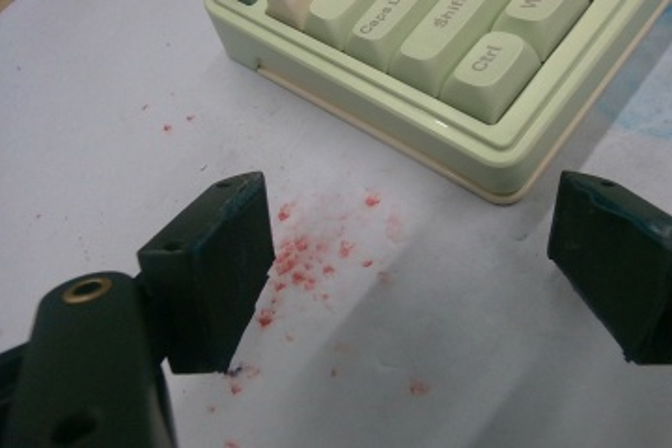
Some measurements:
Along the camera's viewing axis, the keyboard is 4.1 inches out.
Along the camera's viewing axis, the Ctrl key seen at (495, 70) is 4.0 inches out.
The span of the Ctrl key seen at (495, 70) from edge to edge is 0.9 inches.
